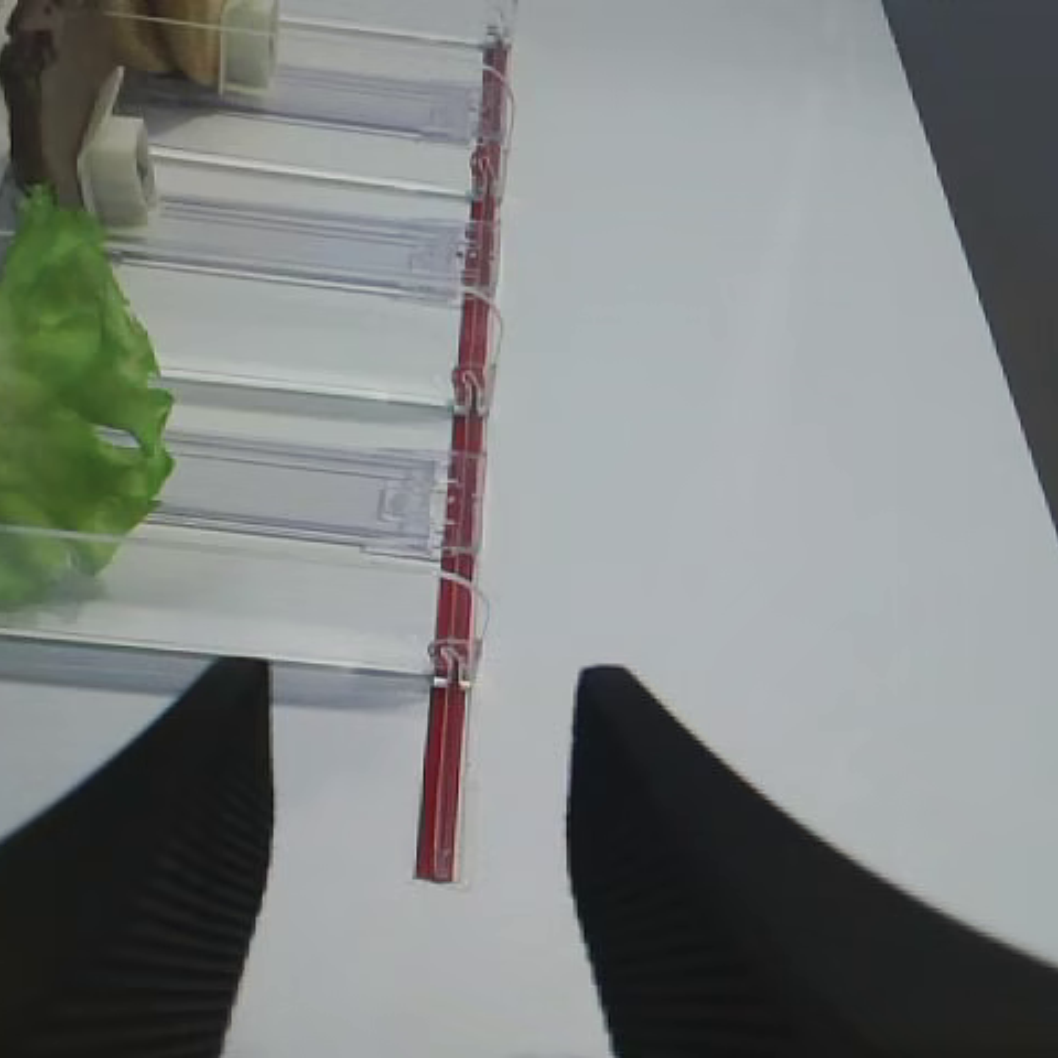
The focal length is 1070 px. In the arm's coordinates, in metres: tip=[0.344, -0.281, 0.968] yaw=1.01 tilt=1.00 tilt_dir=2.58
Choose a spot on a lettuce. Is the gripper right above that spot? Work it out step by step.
Lettuce: at (20, 450)
Spot straight below the gripper: (421, 1015)
Offset right in the picture ≈ -0.111 m
Offset up in the picture ≈ 0.129 m
Picture right, in the arm's axes = (cos(yaw), sin(yaw)) = (cos(1.01), sin(1.01)) = (0.532, 0.847)
Picture up, in the arm's axes = (-sin(yaw), cos(yaw)) = (-0.847, 0.532)
Move = offset right × picture right + offset up × picture up = -0.111 × (0.532, 0.847) + 0.129 × (-0.847, 0.532) = (-0.168, -0.025) m
New position = tip + move = (0.344, -0.281) + (-0.168, -0.025) = (0.176, -0.306) m
Length of the move = √((-0.168)² + (-0.025)²) = 0.170 m
Lined up (within 0.02 m)? 0.170 ≥ 0.02, so no
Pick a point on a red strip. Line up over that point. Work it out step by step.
Red strip: at (441, 799)
Spot straight below the gripper: (421, 1015)
Offset right in the picture ≈ 0.004 m
Offset up in the picture ≈ 0.053 m
Picture right, in the arm's axes = (cos(yaw), sin(yaw)) = (cos(1.01), sin(1.01)) = (0.532, 0.847)
Picture up, in the arm's axes = (-sin(yaw), cos(yaw)) = (-0.847, 0.532)
Move = offset right × picture right + offset up × picture up = 0.004 × (0.532, 0.847) + 0.053 × (-0.847, 0.532) = (-0.043, 0.032) m
New position = tip + move = (0.344, -0.281) + (-0.043, 0.032) = (0.301, -0.249) m
Length of the move = √((-0.043)² + 0.032²) = 0.054 m
Lined up before the move (within 0.02 m)? 0.054 ≥ 0.02, so no
